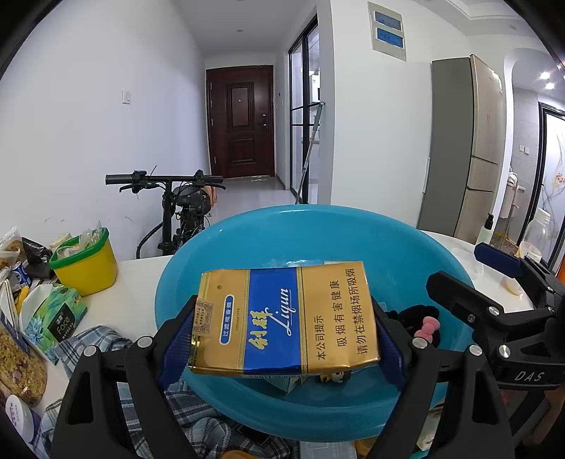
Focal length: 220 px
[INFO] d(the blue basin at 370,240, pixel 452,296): 246mm
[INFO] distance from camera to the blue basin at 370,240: 331mm
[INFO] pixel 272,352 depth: 84mm
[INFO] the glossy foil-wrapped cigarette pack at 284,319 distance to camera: 93mm
